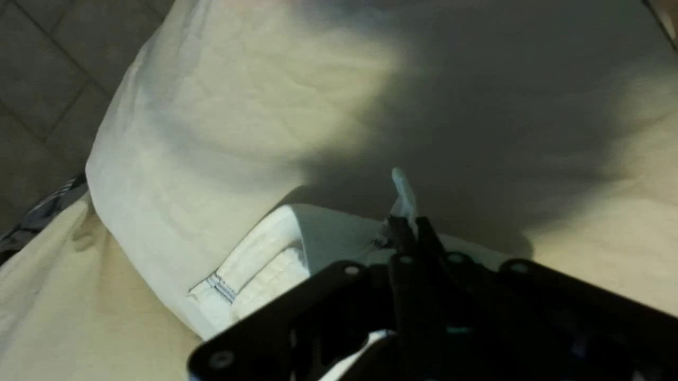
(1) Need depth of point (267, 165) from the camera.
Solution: About 24.0 cm.
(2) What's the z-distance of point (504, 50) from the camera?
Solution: About 19.9 cm.
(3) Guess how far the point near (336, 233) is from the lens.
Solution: About 20.8 cm.
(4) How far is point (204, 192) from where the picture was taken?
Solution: About 26.1 cm.
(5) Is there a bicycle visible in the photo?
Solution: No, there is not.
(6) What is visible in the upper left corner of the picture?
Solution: It is a tiled floor.
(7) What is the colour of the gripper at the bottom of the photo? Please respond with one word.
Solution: Black
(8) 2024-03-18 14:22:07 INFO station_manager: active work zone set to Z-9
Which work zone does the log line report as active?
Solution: Z-9
